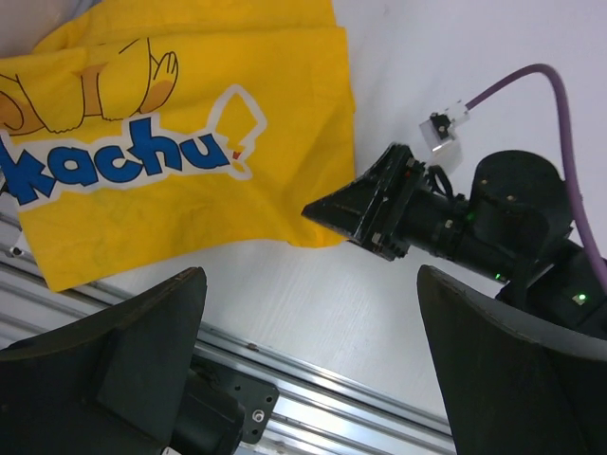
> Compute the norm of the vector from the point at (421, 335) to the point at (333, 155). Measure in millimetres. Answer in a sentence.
Going straight from the point at (421, 335) to the point at (333, 155) covers 258 mm.
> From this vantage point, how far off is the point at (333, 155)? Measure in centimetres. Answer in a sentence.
The point at (333, 155) appears at a camera distance of 45.5 cm.
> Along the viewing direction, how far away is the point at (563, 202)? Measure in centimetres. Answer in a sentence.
Looking through the camera, the point at (563, 202) is about 24.7 cm away.
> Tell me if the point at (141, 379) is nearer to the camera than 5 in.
yes
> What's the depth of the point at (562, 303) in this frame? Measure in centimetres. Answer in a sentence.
The range from the camera to the point at (562, 303) is 26.9 cm.
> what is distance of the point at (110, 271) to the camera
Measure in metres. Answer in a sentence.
In this image, the depth of the point at (110, 271) is roughly 0.401 m.
